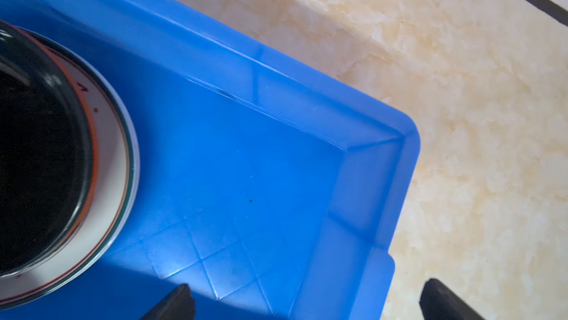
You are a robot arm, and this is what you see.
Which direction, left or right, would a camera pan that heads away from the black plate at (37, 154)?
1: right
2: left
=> 1
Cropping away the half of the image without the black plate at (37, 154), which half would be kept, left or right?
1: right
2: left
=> 2
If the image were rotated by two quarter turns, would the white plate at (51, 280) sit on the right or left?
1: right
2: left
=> 1
